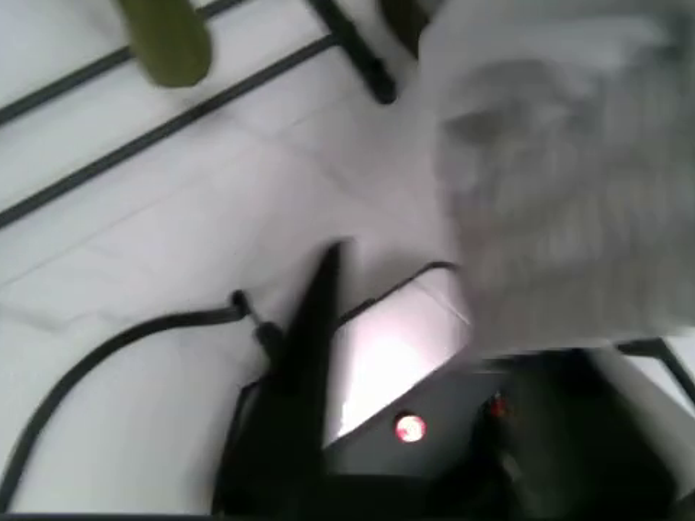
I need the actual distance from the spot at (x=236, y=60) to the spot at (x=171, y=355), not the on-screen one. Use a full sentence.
A string stretched from the spot at (x=236, y=60) to the spot at (x=171, y=355) would measure 48.1 cm.
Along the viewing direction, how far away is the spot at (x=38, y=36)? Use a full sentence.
Judging by eye, the spot at (x=38, y=36) is 76.7 cm from the camera.
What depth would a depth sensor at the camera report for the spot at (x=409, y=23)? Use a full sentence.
Looking through the camera, the spot at (x=409, y=23) is about 72.6 cm away.
